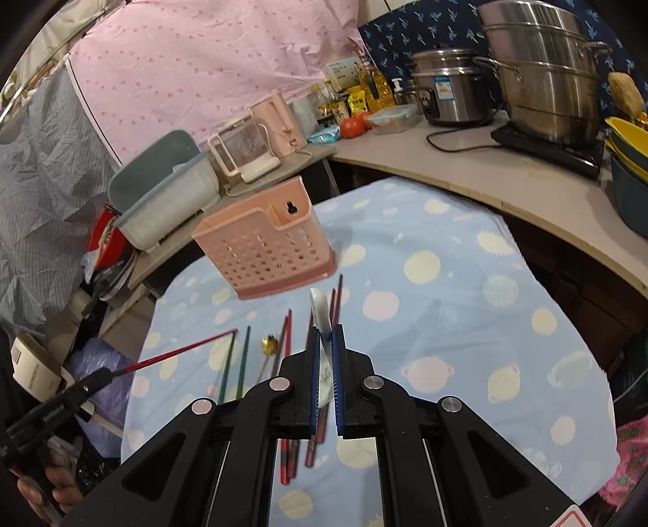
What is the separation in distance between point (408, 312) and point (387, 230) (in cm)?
16.0

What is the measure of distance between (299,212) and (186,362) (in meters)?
0.314

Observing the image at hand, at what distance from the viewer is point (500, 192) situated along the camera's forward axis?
1.085 feet

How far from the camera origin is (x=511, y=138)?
0.376 m

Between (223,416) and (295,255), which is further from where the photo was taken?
(295,255)

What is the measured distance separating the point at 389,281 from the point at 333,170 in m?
0.633

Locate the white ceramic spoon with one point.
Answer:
(320, 312)

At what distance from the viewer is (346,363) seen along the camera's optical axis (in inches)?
3.34

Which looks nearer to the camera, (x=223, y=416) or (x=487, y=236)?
(x=223, y=416)

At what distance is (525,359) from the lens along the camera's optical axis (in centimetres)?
18.2

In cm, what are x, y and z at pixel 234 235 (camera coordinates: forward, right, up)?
(33.6, -12.9, 5.3)

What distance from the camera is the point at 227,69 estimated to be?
71.7cm

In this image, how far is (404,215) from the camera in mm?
427

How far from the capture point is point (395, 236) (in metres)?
0.377

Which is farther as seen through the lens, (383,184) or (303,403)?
(383,184)

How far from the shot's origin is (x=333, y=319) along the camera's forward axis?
1.053ft

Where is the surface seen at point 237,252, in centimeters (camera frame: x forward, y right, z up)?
(35.8, -13.2, 3.0)

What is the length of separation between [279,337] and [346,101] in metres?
1.029
